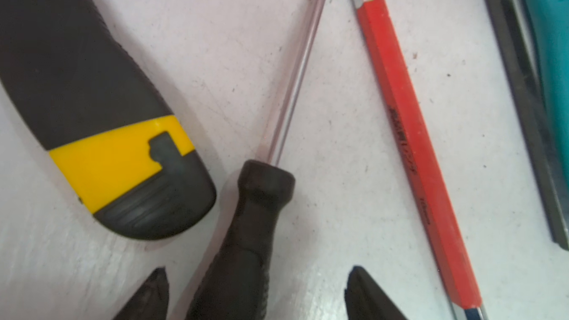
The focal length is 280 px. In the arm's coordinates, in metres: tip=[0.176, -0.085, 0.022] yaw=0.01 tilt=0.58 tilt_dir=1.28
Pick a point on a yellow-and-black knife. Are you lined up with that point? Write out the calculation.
Yellow-and-black knife: pixel (58, 53)
Going straight down, the gripper lands at: (252, 289)
Offset right in the image ≈ -0.062 m
Offset up in the image ≈ 0.072 m
Image right, in the arm's axes = (cos(yaw), sin(yaw)) = (cos(0.01), sin(0.01)) = (1.000, 0.010)
Image up, in the arm's axes = (-sin(yaw), cos(yaw)) = (-0.010, 1.000)
Move = offset right · image right + offset up · image up = -0.062 · (1.000, 0.010) + 0.072 · (-0.010, 1.000) = (-0.063, 0.071) m
Goal = tip + move = (0.176, -0.085) + (-0.063, 0.071) = (0.113, -0.014) m
Length of the move = √((-0.063)² + 0.071²) = 0.095 m
Lined up (within 0.02 m)? 0.095 ≥ 0.02, so no
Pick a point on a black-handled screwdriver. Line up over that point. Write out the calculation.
Black-handled screwdriver: pixel (237, 250)
Going straight down, the gripper lands at: (252, 289)
Offset right in the image ≈ -0.006 m
Offset up in the image ≈ 0.012 m
Image right, in the arm's axes = (cos(yaw), sin(yaw)) = (cos(0.01), sin(0.01)) = (1.000, 0.010)
Image up, in the arm's axes = (-sin(yaw), cos(yaw)) = (-0.010, 1.000)
Move = offset right · image right + offset up · image up = -0.006 · (1.000, 0.010) + 0.012 · (-0.010, 1.000) = (-0.006, 0.012) m
Goal = tip + move = (0.176, -0.085) + (-0.006, 0.012) = (0.170, -0.073) m
Length of the move = √((-0.006)² + 0.012²) = 0.013 m
Lined up to begin with (within 0.02 m)? 0.013 < 0.02, so yes
